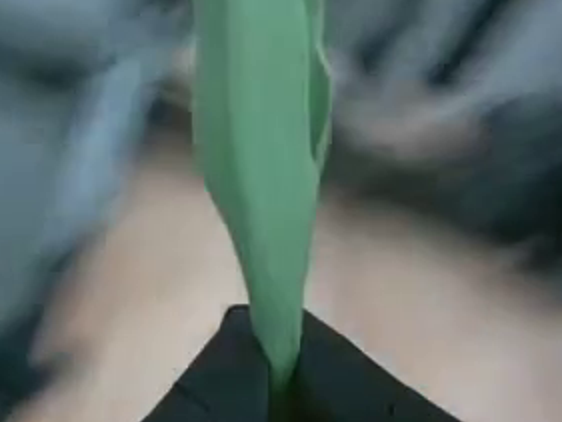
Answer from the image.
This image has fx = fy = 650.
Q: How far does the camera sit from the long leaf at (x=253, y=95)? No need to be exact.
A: I'd estimate 91 millimeters.
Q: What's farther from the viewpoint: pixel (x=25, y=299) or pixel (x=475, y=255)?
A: Pixel (x=475, y=255) is the more distant one.
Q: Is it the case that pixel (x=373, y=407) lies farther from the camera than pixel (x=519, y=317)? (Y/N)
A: N
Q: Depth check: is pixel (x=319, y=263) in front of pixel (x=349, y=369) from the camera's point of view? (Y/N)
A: N
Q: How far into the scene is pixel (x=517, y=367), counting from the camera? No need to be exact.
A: It's 489 millimeters away.
